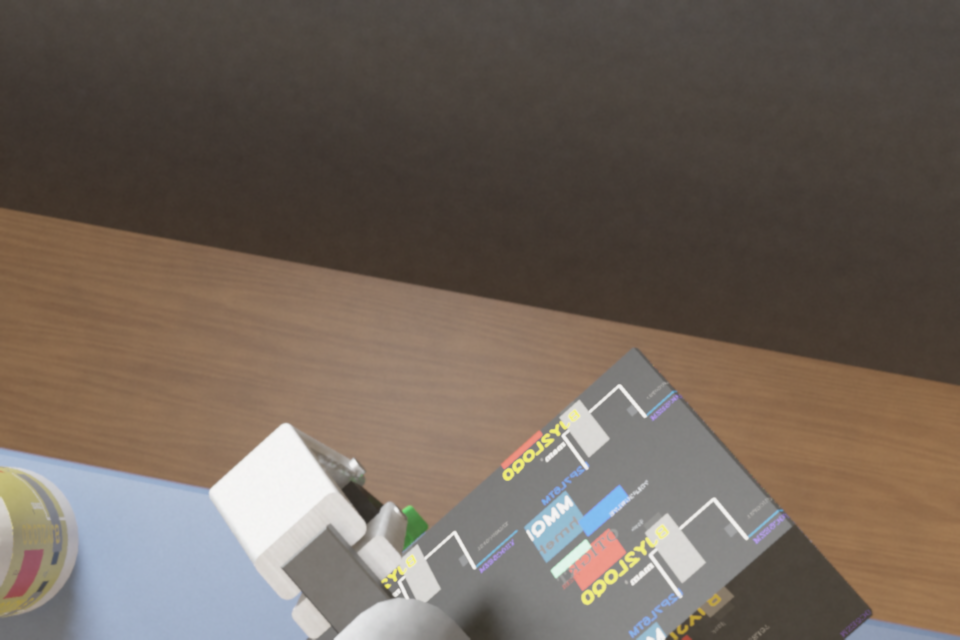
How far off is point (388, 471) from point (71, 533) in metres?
0.836

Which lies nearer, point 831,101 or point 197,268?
point 831,101

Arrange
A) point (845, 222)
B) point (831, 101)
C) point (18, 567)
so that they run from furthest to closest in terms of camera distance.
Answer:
point (845, 222) → point (831, 101) → point (18, 567)

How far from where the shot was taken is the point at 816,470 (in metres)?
1.491

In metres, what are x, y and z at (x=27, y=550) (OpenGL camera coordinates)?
(-0.165, -0.084, -0.623)

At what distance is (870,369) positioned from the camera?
149.8 cm

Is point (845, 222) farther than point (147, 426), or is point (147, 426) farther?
point (147, 426)

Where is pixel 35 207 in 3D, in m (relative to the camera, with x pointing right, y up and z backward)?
(-0.391, 0.099, -1.500)

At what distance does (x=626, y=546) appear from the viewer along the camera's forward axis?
1.406 ft

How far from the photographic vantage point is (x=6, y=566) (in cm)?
60.2

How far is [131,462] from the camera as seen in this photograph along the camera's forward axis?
1522 mm

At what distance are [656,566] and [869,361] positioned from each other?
42.00 inches

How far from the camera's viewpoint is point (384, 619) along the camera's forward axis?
33.5 cm

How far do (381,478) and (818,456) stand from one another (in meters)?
0.385

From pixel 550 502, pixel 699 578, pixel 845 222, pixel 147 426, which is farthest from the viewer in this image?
pixel 147 426

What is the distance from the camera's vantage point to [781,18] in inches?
22.76

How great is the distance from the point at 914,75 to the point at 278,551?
13.47 inches

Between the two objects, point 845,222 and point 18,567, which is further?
point 845,222

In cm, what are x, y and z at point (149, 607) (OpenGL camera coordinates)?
(-13.3, -11.5, -68.3)

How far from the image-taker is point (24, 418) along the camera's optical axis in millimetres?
1532

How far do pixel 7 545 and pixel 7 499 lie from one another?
2.0 centimetres

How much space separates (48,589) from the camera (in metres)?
0.668

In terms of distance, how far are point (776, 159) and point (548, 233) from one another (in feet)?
1.115
